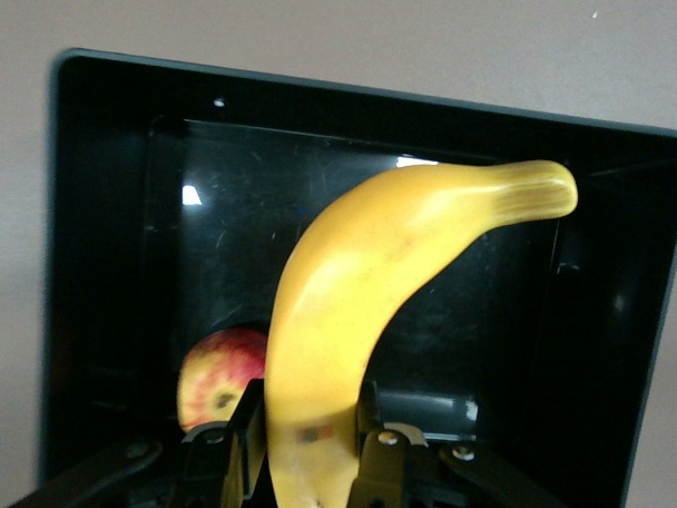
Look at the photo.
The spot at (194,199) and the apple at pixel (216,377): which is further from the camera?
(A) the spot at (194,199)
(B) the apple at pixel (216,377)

(A)

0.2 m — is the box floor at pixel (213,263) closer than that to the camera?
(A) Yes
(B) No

(B)

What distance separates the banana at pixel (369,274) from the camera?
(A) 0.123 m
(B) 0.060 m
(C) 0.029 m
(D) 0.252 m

(A)

